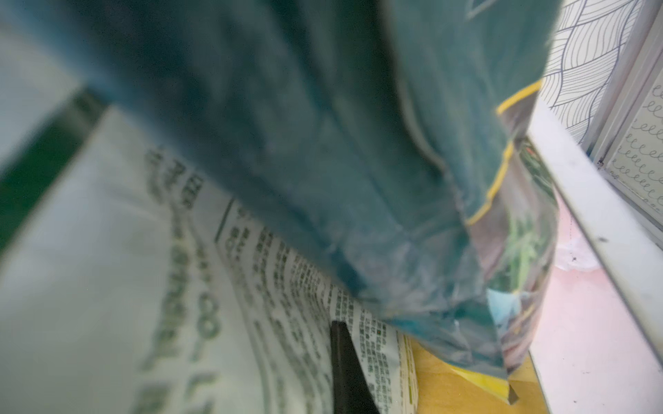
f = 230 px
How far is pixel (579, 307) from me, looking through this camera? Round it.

12 in.

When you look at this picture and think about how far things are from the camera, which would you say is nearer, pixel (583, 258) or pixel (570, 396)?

Pixel (570, 396).

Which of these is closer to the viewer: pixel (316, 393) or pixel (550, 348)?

Pixel (316, 393).

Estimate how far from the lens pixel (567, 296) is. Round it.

13 in.

